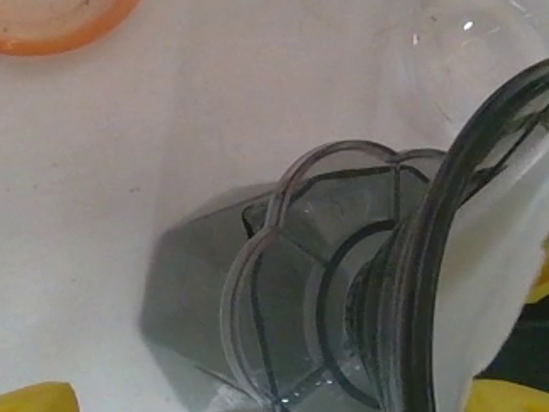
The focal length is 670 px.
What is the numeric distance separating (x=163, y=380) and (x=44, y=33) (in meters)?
0.138

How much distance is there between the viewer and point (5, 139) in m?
0.239

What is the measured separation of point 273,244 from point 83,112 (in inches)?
4.67

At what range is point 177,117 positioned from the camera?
268 mm

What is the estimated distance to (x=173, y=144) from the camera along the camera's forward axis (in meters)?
0.266

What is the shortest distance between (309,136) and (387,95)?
4.9 centimetres

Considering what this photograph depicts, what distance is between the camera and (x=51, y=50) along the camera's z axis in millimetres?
244

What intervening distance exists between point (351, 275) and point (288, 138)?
125mm

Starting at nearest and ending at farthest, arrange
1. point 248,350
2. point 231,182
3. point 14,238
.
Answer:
point 248,350 < point 14,238 < point 231,182

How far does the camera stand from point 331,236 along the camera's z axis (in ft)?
0.574

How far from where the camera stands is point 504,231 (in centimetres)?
10.4

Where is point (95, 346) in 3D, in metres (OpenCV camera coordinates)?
(-0.065, 0.051, 0.244)

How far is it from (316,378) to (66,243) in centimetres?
11.8

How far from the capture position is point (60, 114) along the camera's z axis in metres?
0.248

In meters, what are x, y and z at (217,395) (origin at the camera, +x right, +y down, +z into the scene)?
(-0.022, 0.073, 0.262)

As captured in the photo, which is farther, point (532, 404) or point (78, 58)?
point (78, 58)

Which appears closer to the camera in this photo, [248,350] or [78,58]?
[248,350]

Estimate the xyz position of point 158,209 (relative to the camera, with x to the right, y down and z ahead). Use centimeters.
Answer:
(-4.5, 0.1, 26.1)

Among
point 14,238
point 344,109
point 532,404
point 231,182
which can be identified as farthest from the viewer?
point 344,109

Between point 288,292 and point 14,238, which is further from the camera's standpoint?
point 14,238

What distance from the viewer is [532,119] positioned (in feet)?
0.372

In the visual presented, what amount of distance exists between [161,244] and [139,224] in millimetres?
12

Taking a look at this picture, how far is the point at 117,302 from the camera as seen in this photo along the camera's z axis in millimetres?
249
